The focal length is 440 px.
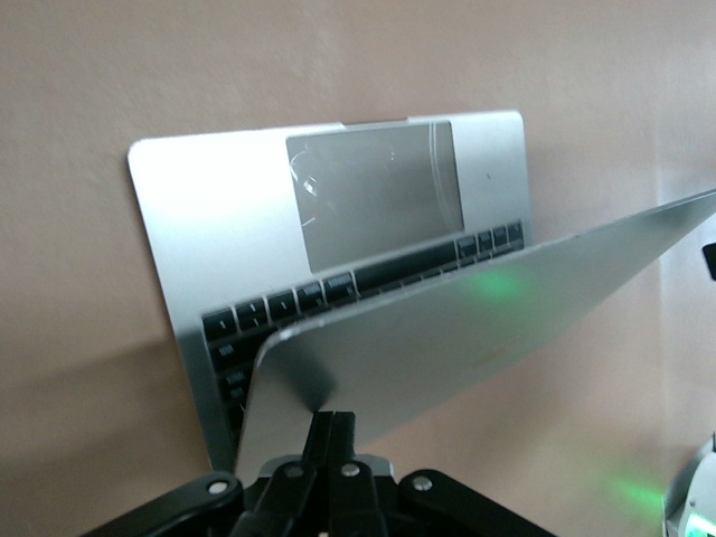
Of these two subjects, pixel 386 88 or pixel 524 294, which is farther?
pixel 386 88

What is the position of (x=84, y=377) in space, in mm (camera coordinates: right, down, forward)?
(-136, 51, 211)

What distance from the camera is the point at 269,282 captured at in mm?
254

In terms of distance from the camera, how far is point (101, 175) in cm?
20.7

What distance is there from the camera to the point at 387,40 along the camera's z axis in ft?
0.952

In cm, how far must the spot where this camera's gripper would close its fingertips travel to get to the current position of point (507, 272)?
10.5

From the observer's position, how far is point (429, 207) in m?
0.316

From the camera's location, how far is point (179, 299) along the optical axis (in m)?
0.228

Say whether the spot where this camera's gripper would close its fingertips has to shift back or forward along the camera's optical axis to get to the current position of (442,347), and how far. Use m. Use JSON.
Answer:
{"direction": "forward", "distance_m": 0.064}

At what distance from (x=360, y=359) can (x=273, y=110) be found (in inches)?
6.26

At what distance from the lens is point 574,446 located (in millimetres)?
468

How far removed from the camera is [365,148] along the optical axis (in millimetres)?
282

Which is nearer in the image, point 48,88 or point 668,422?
point 48,88

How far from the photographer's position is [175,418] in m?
0.236

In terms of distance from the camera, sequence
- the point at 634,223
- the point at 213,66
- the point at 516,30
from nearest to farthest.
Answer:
the point at 213,66, the point at 634,223, the point at 516,30

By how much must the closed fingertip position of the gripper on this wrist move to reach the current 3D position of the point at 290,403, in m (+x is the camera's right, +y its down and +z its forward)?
(-0.017, -0.013, 0.000)

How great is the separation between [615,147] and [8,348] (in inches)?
20.96

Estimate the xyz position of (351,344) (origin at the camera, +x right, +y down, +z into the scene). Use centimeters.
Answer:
(-0.4, 2.6, 16.0)

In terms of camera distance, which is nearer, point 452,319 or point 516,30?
point 452,319

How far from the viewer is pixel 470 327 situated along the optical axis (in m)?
0.229

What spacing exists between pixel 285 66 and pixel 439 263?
0.556ft

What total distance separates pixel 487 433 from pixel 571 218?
8.71 inches

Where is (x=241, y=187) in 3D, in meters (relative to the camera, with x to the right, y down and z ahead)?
(-0.067, -0.048, 0.240)

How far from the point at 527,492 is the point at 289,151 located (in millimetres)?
395

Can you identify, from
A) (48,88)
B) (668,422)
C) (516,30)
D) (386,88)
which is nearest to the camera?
(48,88)

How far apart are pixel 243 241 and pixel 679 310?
2.001 ft

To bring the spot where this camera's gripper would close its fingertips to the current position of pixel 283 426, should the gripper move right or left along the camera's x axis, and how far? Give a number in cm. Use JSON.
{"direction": "left", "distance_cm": 2.1}
